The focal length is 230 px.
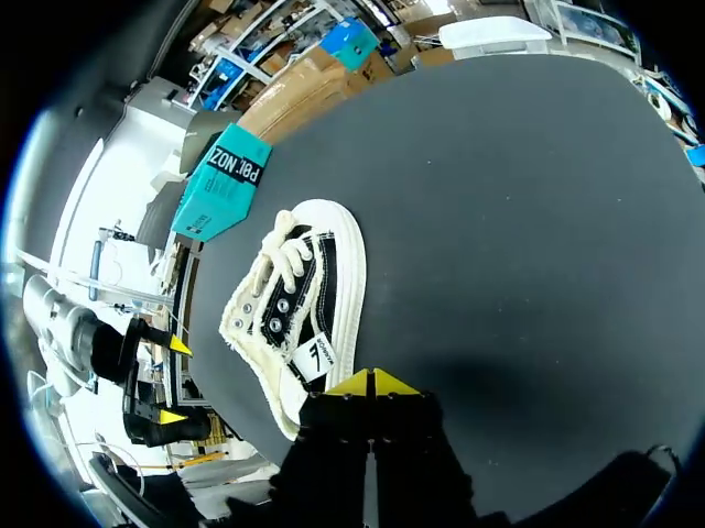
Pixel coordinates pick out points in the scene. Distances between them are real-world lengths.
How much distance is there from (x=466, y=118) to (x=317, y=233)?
0.747 ft

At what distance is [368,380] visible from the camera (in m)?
0.099

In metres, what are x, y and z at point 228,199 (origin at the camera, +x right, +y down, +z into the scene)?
(-0.307, -0.178, 0.427)

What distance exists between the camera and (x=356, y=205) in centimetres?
27.2

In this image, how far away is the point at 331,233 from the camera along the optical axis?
0.711 feet

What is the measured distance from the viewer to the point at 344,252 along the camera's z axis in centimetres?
21.6

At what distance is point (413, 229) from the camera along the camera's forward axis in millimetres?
220

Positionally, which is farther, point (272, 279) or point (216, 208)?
point (216, 208)

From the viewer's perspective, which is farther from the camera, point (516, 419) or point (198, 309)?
point (198, 309)

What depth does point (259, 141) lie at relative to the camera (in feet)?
1.565

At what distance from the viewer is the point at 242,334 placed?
7.69 inches

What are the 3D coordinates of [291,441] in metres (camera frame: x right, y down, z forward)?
(-0.102, 0.218, 0.244)

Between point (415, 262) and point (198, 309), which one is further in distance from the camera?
point (198, 309)

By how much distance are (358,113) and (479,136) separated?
0.235 m

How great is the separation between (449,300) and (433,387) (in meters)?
0.075

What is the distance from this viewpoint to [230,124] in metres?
0.402

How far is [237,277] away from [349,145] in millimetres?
322
